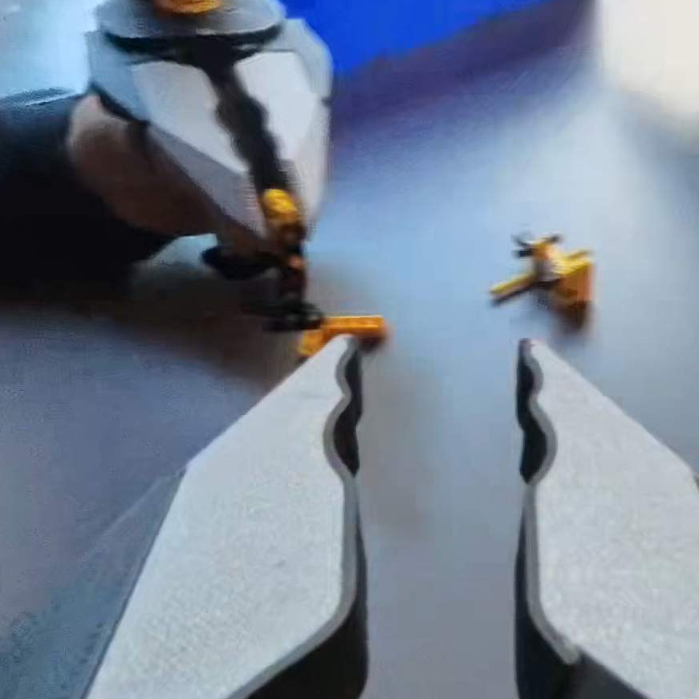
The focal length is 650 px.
Which has the larger distance to the camera, pixel (322,88) or pixel (616,497)? Pixel (322,88).
Distance of pixel (218,558) relative to pixel (147,660) (metres)? ~0.015 m.
depth of pixel (538,595)
In metres, please. ~0.071 m.
Can you tell how far pixel (147,660) is from the camera (metres)? ~0.069 m.
From the camera's point of view, is pixel (218,558) more than 0.1 m away? Nope.
How far does the camera sit from pixel (655,559) (metres)? ~0.074 m.
If I drew a straight line from pixel (322,88) to pixel (655,559), how long would it be (metres)? ~0.233 m.
